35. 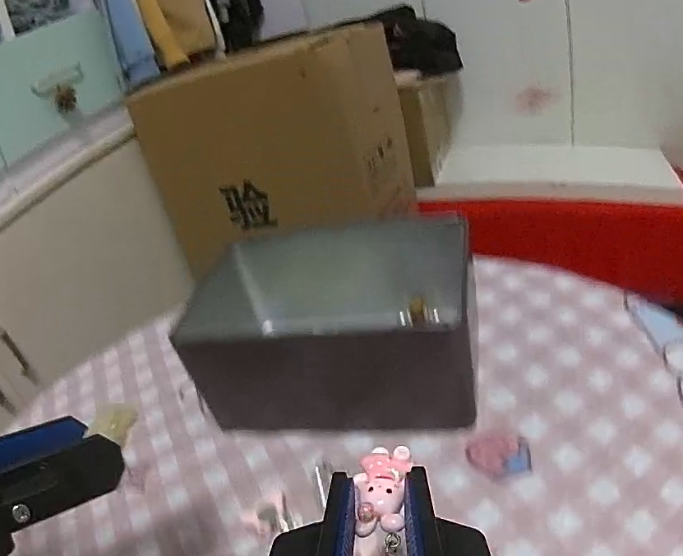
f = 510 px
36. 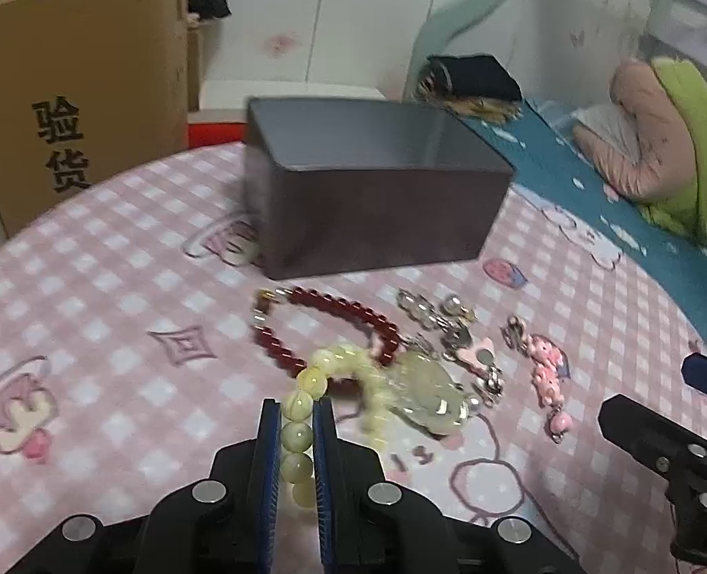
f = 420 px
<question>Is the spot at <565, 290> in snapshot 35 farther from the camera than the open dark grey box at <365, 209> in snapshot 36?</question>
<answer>Yep.</answer>
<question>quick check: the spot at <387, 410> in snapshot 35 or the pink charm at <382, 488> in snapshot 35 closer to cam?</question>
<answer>The pink charm at <382, 488> in snapshot 35.</answer>
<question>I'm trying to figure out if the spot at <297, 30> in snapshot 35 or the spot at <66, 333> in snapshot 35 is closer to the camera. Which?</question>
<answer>The spot at <66, 333> in snapshot 35.</answer>
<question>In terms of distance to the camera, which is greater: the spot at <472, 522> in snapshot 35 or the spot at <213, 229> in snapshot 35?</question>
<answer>The spot at <213, 229> in snapshot 35.</answer>
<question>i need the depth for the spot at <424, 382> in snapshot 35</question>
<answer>Around 8.7 inches.</answer>
